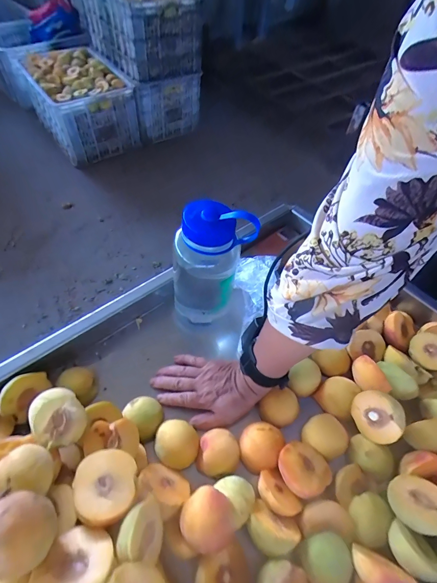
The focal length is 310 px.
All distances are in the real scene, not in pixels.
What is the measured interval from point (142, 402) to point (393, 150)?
39.6 centimetres

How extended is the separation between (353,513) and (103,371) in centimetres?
37.0

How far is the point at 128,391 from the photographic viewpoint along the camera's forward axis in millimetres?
477

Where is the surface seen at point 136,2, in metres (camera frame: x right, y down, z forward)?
(-0.301, -1.054, 1.149)

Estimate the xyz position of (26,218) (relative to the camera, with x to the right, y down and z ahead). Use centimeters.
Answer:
(-71.0, -27.1, 116.5)

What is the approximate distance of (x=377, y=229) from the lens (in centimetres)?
24.6

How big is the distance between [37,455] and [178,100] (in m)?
1.570

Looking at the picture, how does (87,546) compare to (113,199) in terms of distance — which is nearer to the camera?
(87,546)

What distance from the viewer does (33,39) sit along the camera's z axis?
129.7 centimetres

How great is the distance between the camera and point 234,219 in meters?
0.376

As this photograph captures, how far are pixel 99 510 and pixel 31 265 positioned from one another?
105.8 centimetres

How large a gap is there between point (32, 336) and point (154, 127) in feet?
3.571

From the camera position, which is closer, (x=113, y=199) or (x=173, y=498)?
(x=173, y=498)

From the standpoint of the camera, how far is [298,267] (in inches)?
12.26

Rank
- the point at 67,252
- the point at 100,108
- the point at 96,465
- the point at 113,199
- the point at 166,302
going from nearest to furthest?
the point at 96,465 → the point at 166,302 → the point at 67,252 → the point at 100,108 → the point at 113,199

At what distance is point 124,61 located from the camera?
1.269 metres

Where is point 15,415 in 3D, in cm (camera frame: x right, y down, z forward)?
(-26.0, 15.8, 40.2)

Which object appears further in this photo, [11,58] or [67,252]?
[11,58]

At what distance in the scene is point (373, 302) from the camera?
28.9 cm

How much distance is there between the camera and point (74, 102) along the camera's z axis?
46.02 inches

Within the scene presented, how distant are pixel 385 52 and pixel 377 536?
2805 millimetres

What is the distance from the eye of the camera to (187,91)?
58.16 inches

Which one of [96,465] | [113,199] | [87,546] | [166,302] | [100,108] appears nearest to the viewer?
[87,546]
